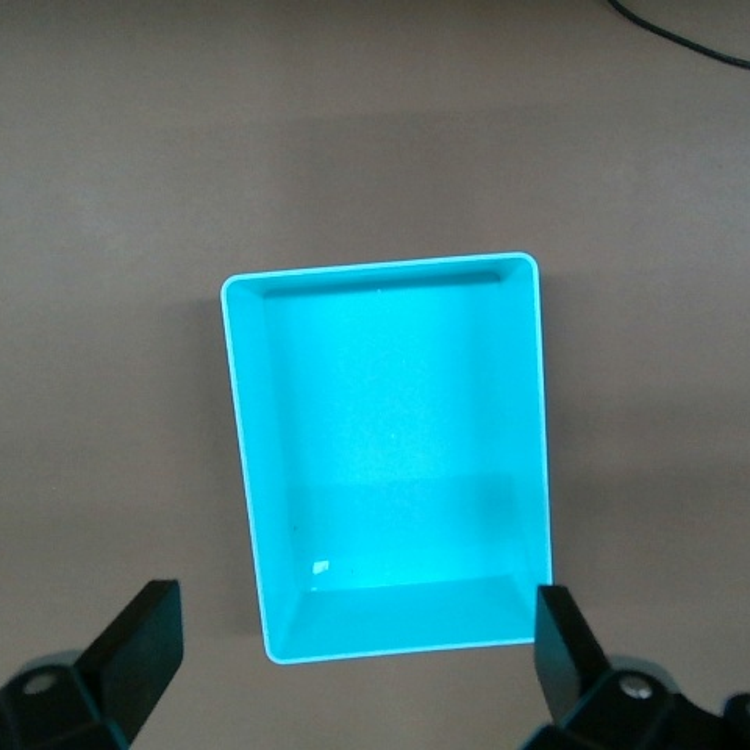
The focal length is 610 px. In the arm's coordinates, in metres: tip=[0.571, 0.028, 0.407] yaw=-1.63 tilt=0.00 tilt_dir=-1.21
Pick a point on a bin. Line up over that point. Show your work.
Bin: pixel (250, 469)
Spot straight below the gripper: (386, 391)
Error right in the image ≈ -0.106 m
Error up in the image ≈ -0.047 m
Image right, in the arm's axes = (cos(yaw), sin(yaw)) = (cos(-1.63), sin(-1.63)) = (-0.059, -0.998)
Image up, in the arm's axes = (-sin(yaw), cos(yaw)) = (0.998, -0.059)
Move = error right × image right + error up × image up = -0.106 × (-0.059, -0.998) + (-0.047) × (0.998, -0.059) = (-0.041, 0.109) m
New position = tip + move = (0.571, 0.028) + (-0.041, 0.109) = (0.530, 0.137) m
Distance to move = √((-0.041)² + 0.109²) = 0.116 m
Lined up before the move (within 0.02 m)? 0.116 ≥ 0.02, so no
